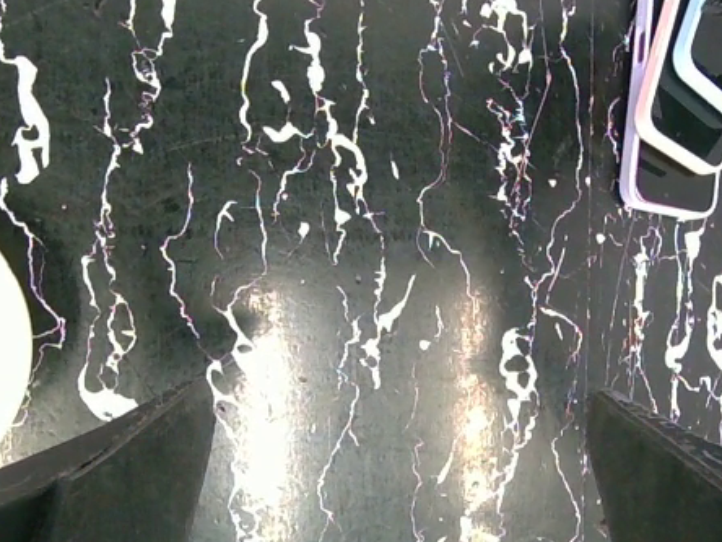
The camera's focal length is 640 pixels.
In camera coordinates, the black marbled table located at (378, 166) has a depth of 0.337 metres.
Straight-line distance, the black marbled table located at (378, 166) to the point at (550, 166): 0.111 metres.
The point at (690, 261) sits 0.414 metres from the camera.
